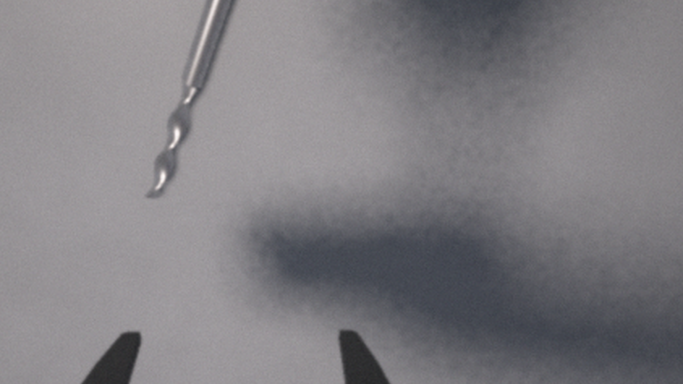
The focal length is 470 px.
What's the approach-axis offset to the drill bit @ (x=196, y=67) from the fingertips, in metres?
0.085 m
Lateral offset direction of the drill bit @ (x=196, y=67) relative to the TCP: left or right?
Left
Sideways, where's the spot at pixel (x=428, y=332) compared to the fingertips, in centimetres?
Right by 9.2 cm
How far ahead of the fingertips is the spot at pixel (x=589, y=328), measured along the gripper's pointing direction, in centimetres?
8.2 cm
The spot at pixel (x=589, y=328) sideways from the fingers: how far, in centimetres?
Right by 17.6 cm
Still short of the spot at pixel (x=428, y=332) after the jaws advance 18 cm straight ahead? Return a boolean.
False
